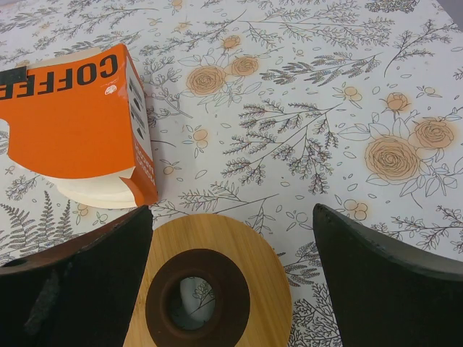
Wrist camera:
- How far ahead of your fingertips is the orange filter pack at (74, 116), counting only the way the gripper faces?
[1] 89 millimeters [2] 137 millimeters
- 1
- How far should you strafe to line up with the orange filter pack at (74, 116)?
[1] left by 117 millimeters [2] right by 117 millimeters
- 1
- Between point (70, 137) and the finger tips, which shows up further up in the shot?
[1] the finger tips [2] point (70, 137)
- 2
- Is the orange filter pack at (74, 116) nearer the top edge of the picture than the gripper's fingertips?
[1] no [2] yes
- 2
